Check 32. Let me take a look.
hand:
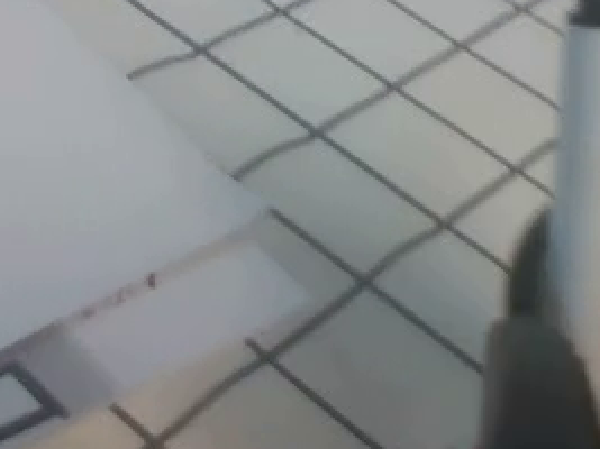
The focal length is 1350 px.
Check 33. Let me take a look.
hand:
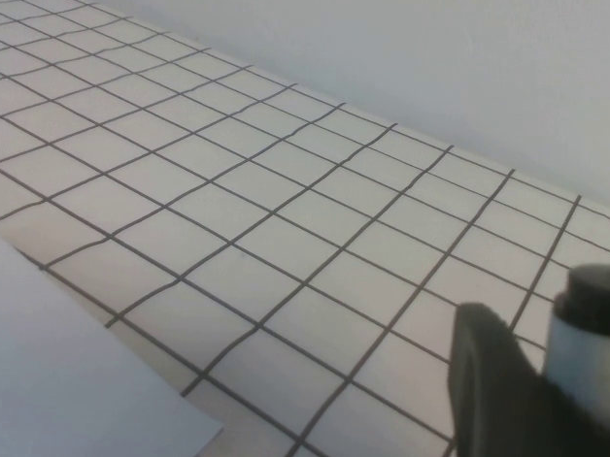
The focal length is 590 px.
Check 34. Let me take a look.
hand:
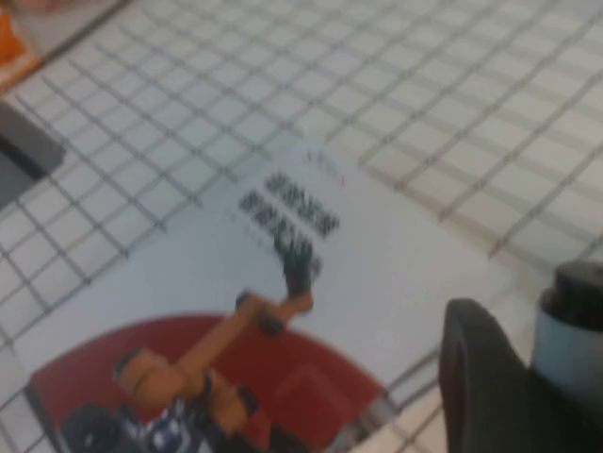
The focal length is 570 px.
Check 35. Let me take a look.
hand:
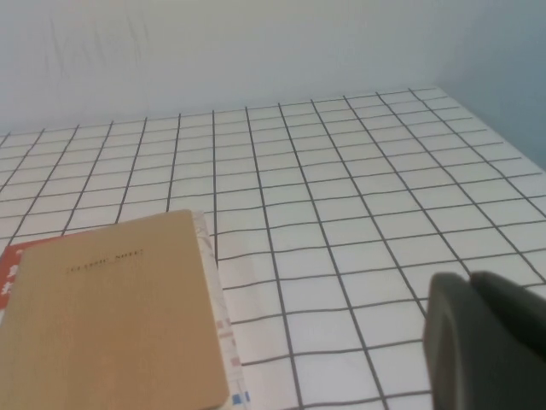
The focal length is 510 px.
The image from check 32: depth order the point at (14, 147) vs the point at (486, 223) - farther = The point at (486, 223)
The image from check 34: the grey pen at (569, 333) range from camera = 0.104 metres
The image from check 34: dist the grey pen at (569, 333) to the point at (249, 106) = 0.457 metres
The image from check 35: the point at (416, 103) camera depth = 0.693 metres
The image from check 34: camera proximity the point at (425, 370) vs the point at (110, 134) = The point at (425, 370)
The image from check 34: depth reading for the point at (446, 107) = 0.490 metres
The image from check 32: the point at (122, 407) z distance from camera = 0.313 metres
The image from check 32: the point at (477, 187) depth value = 0.397 metres
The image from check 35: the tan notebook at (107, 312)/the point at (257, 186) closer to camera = The tan notebook at (107, 312)
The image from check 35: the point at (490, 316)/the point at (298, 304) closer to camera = The point at (490, 316)
